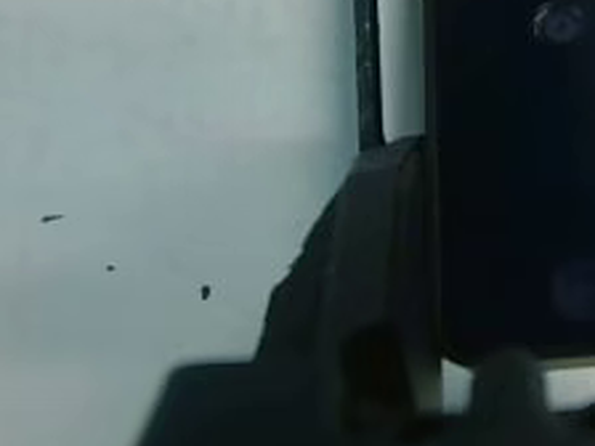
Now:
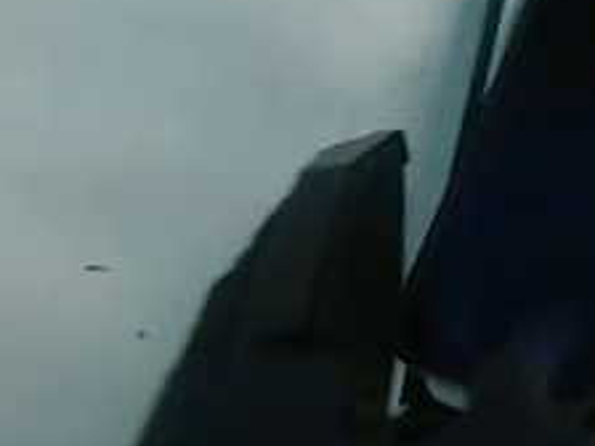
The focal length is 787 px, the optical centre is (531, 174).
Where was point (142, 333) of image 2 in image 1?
[113, 270]
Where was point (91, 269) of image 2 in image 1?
[46, 220]
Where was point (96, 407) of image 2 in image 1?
[85, 354]
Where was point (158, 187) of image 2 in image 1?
[94, 128]
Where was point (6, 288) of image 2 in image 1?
out of view
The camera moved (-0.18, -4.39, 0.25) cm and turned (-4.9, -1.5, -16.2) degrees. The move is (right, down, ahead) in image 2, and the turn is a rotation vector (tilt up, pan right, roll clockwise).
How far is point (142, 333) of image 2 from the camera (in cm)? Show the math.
Match in image 1: (113, 270)
Lens distortion: small
With the camera's turn undone = (113, 270) rotated by (4.9, 1.5, 16.2) degrees = (138, 87)
Disparity in y = 87 − 333 = -246 px
Pixels from centre = 87 − 174 = -87 px
Depth = (focal length × move down − pixels from centre × move ahead) / disparity = (787 × (-4.39) − (-87) × 0.25) / (-246) = (-3454.93 − (-21.75)) / (-246) = -3433.18 / (-246) = 14.0 cm
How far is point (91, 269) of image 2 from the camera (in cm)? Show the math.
Match in image 1: (46, 220)
Lens distortion: small
With the camera's turn undone = (46, 220) rotated by (4.9, 1.5, 16.2) degrees = (87, 20)
Disparity in y = 20 − 269 = -249 px
Pixels from centre = 20 − 174 = -154 px
Depth = (focal length × move down − pixels from centre × move ahead) / disparity = (787 × (-4.39) − (-154) × 0.25) / (-249) = (-3454.93 − (-38.5)) / (-249) = -3416.43 / (-249) = 13.7 cm
